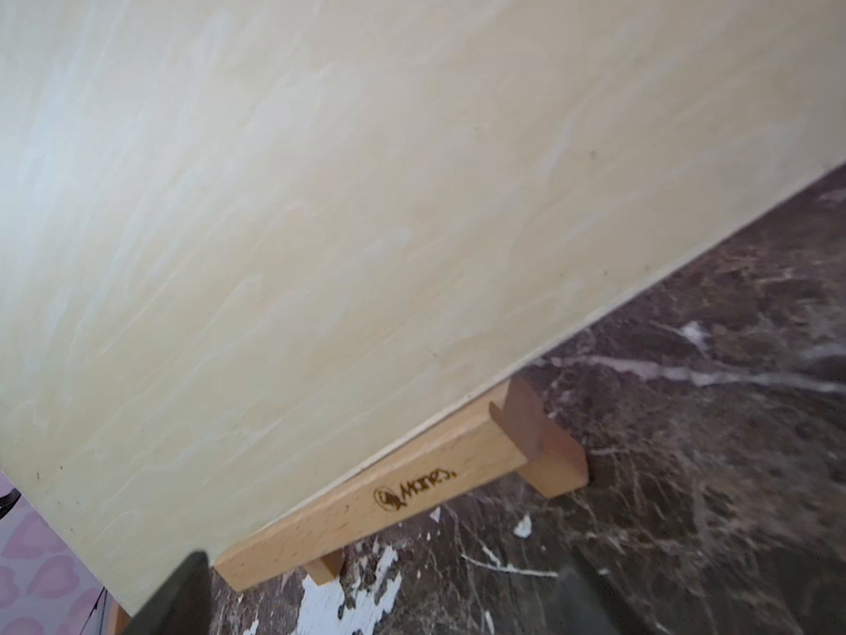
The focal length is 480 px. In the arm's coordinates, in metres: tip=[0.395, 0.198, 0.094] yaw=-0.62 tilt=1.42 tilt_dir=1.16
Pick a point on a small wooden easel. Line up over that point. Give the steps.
Small wooden easel: at (408, 483)
Going straight down, the gripper lands at: (676, 622)
Gap right in the image ≈ -0.043 m
Gap up in the image ≈ 0.036 m
Image right, in the arm's axes = (cos(yaw), sin(yaw)) = (cos(-0.62), sin(-0.62)) = (0.814, -0.581)
Image up, in the arm's axes = (-sin(yaw), cos(yaw)) = (0.581, 0.814)
Move = gap right × image right + gap up × image up = -0.043 × (0.814, -0.581) + 0.036 × (0.581, 0.814) = (-0.014, 0.054) m
New position = tip + move = (0.395, 0.198) + (-0.014, 0.054) = (0.381, 0.252) m
Distance to move = √((-0.014)² + 0.054²) = 0.056 m
Lined up already (within 0.02 m)? 0.056 ≥ 0.02, so no
